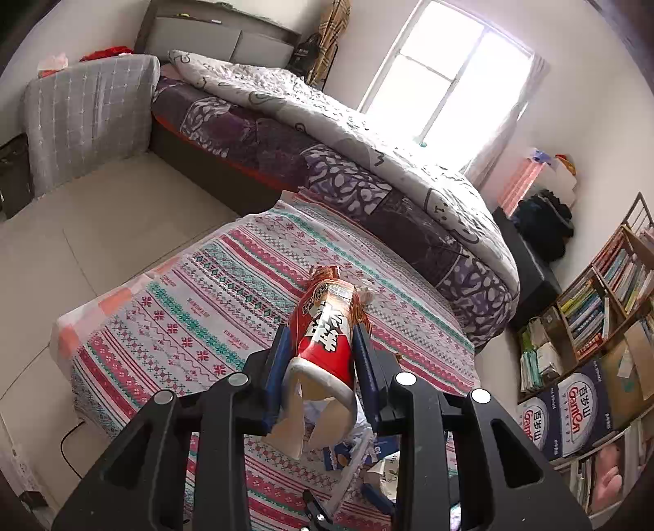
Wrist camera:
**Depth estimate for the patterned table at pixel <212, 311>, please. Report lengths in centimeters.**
About 32.9 centimeters from the camera.

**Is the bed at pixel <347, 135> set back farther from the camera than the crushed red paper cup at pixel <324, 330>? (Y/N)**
Y

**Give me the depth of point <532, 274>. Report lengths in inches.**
Maybe 42.4 inches.

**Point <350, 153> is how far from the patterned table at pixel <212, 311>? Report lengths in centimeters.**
Close to 61.6 centimeters.

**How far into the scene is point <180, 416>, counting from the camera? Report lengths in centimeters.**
6.0 centimeters.

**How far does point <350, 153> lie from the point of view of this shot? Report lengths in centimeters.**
I'd estimate 71.2 centimeters.

